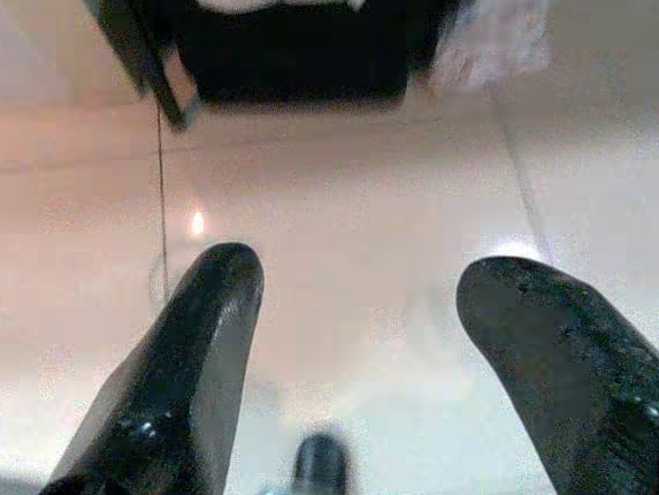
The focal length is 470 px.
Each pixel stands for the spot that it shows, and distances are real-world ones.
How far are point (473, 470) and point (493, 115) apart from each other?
1.765 feet

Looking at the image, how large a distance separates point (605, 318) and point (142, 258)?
0.710 metres

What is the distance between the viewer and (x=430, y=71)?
2.575 ft

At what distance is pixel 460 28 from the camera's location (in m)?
0.747

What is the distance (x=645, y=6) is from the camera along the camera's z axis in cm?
82.6

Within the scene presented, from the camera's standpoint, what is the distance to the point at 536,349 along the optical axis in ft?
0.251

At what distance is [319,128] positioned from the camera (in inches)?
31.04

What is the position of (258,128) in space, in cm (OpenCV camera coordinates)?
(-11.9, -19.9, 78.2)

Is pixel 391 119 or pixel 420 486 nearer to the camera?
pixel 420 486

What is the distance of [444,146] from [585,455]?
731 millimetres

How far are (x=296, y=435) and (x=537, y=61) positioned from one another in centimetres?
71.7

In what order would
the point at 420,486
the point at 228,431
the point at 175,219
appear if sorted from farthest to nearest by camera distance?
1. the point at 175,219
2. the point at 420,486
3. the point at 228,431

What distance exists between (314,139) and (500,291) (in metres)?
0.722

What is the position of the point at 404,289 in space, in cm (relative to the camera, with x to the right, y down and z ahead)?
(10.9, 6.2, 68.2)

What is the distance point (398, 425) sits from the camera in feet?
2.054

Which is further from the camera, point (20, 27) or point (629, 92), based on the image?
point (629, 92)

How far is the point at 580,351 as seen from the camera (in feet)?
0.216

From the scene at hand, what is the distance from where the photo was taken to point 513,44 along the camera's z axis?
30.78 inches

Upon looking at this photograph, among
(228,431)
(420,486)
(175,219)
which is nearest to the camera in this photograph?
(228,431)

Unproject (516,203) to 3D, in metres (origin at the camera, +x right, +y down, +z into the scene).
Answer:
(0.289, -0.068, 0.716)

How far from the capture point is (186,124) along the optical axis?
0.779 m

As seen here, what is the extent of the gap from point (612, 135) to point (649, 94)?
0.114 metres

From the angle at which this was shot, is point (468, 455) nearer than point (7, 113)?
Yes
